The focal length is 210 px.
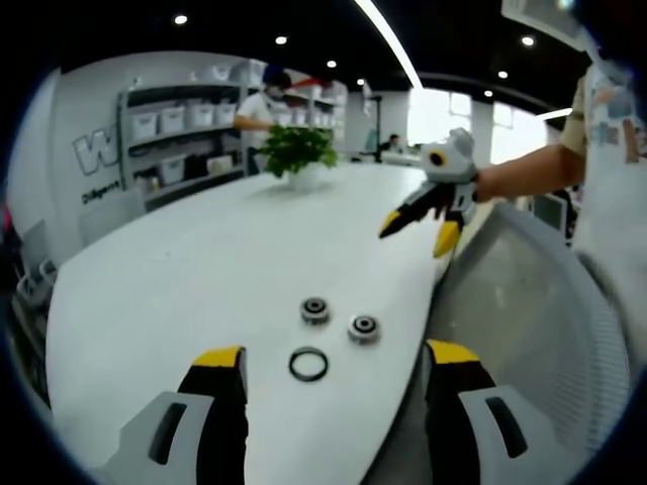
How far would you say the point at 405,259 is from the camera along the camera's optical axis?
1.398ft

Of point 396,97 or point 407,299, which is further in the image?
point 396,97

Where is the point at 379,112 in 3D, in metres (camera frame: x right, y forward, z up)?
(0.488, 1.819, 1.376)

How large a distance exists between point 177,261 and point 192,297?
6.75 inches

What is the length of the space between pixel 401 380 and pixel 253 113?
1928 millimetres

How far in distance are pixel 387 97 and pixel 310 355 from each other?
5.632 m

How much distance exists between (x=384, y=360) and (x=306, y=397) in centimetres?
10.2

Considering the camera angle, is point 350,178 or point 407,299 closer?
point 407,299

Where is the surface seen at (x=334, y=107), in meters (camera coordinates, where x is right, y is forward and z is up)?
(0.058, 3.612, 2.808)

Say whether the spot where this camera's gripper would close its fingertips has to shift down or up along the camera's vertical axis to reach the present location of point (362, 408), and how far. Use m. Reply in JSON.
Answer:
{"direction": "down", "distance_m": 0.106}

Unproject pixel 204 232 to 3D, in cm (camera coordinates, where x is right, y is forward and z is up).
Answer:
(-37.6, 56.2, 4.9)

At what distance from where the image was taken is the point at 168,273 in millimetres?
380

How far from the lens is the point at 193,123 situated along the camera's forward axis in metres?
1.531

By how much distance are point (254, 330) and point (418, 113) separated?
214.25 inches

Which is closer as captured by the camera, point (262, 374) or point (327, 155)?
point (262, 374)

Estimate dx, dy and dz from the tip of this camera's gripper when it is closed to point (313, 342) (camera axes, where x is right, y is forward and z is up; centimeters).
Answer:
(-2.6, 14.2, -6.0)

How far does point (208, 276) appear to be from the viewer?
37.7 cm

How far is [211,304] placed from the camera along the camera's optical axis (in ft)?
1.015

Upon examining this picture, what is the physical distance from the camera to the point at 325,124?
3543mm

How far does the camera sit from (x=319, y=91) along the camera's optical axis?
3013 mm

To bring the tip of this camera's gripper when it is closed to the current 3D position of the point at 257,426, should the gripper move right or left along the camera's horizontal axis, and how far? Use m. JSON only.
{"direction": "left", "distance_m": 0.078}

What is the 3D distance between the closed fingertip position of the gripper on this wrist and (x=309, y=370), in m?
0.135

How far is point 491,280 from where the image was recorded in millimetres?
243

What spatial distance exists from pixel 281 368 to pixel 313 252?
0.884 feet

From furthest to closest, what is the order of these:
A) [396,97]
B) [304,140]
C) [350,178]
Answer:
[396,97]
[350,178]
[304,140]

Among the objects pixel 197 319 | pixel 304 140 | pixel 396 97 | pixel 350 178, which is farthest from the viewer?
pixel 396 97

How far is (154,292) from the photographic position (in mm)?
321
